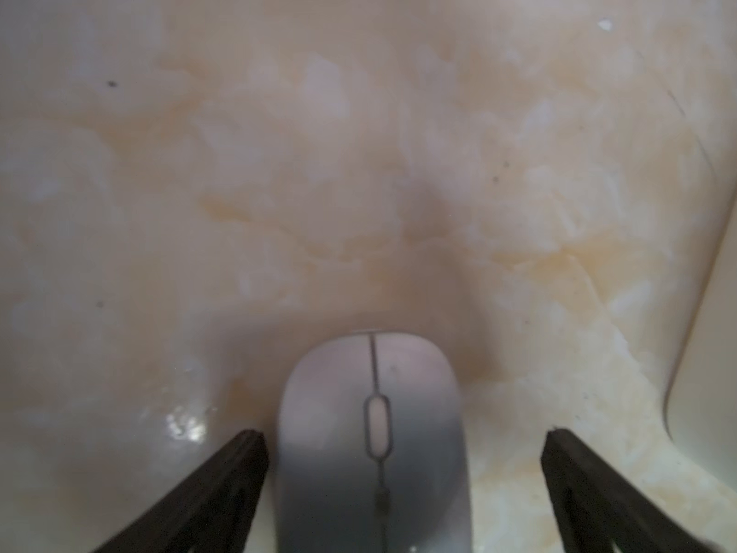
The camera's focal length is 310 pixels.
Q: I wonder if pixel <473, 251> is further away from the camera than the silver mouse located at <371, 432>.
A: Yes.
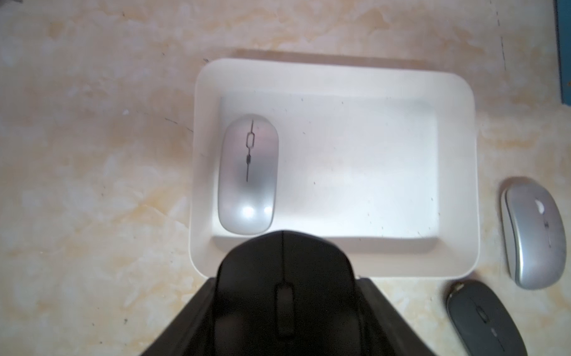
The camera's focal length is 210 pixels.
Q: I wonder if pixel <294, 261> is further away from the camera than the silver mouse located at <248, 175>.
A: No.
